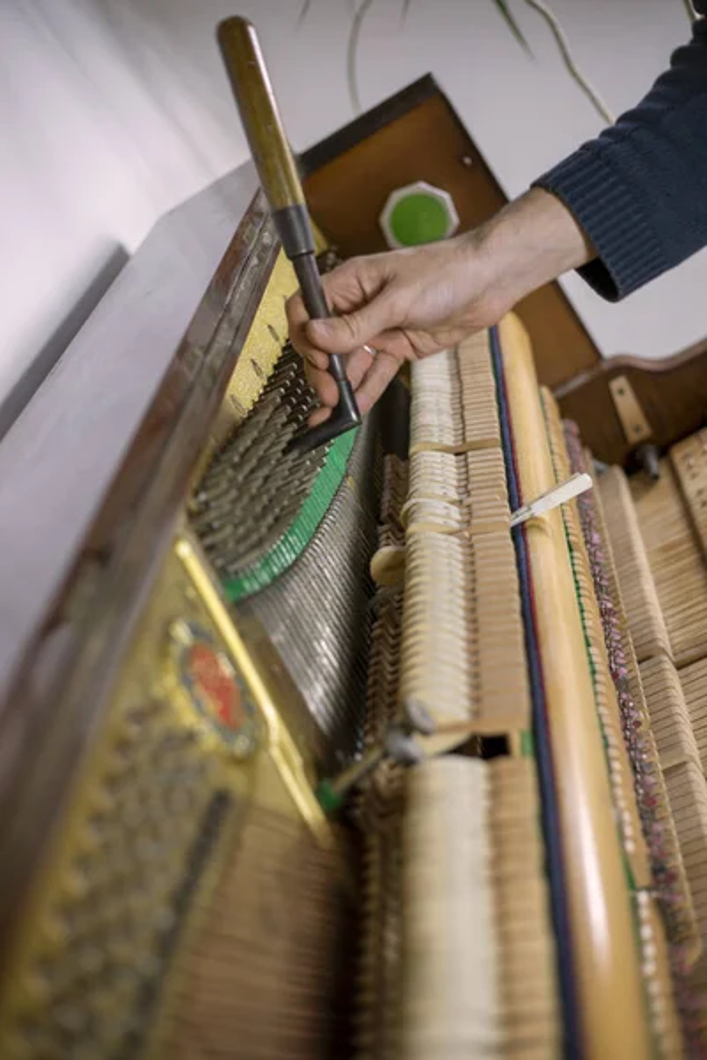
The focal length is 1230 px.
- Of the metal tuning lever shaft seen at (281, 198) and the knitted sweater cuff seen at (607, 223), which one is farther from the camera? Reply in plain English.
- The knitted sweater cuff is deeper.
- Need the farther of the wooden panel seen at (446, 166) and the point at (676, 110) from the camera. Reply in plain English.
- The wooden panel seen at (446, 166) is further away.
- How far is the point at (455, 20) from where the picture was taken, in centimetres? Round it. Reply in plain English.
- Approximately 124 cm.
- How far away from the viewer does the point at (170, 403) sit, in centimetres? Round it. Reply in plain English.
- The depth is 65 cm.
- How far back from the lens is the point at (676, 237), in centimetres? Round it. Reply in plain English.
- The point at (676, 237) sits about 87 cm away.
